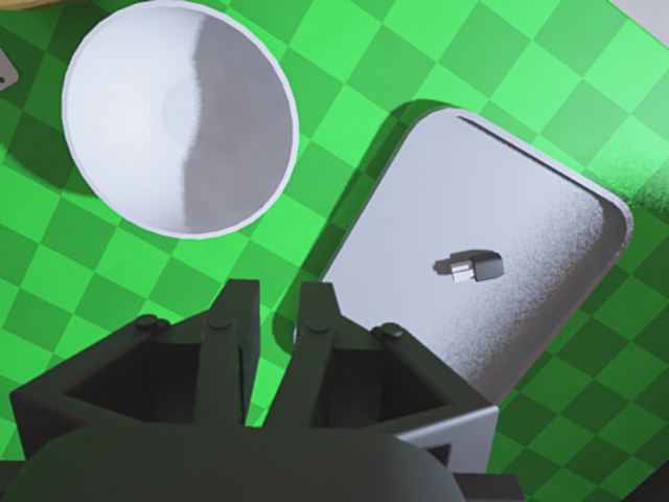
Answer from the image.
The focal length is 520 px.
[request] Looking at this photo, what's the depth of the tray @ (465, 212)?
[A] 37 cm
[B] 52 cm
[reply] [A] 37 cm
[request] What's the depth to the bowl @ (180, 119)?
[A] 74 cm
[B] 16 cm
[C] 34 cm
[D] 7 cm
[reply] [C] 34 cm
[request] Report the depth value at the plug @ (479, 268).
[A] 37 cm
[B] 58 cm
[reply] [A] 37 cm
